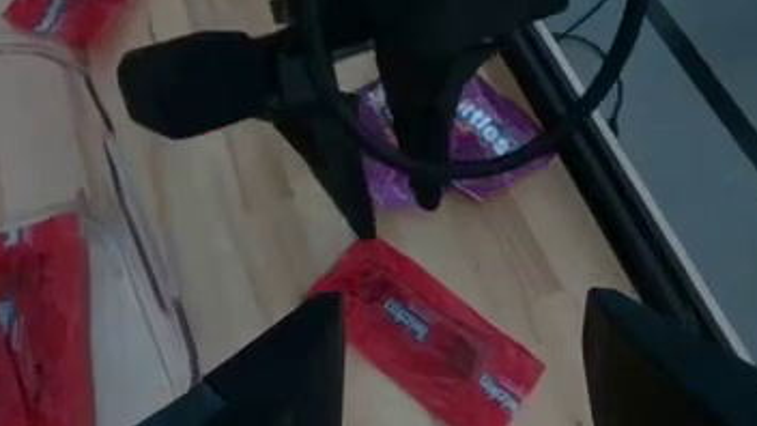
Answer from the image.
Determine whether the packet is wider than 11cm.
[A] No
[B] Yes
A
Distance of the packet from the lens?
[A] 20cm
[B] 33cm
B
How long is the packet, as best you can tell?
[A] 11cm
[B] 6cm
A
